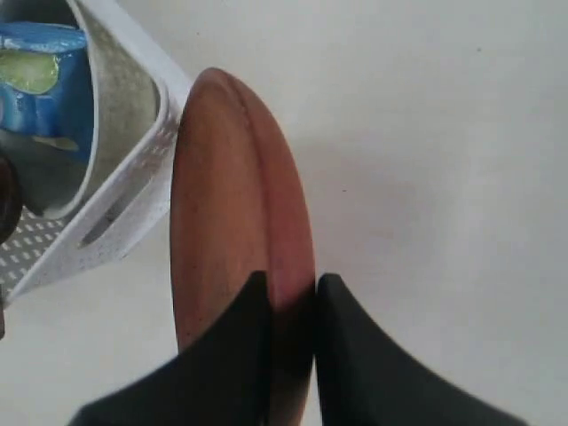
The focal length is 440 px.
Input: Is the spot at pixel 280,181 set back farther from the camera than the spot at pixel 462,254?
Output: No.
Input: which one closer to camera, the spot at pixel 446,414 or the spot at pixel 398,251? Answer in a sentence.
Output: The spot at pixel 446,414 is closer to the camera.
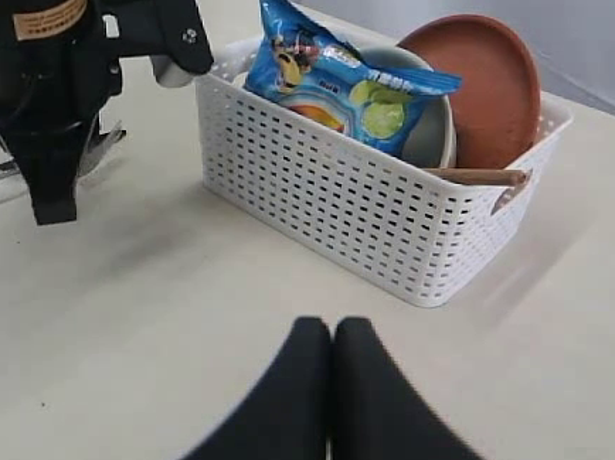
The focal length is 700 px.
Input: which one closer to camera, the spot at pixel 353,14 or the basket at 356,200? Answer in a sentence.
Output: The basket at 356,200 is closer to the camera.
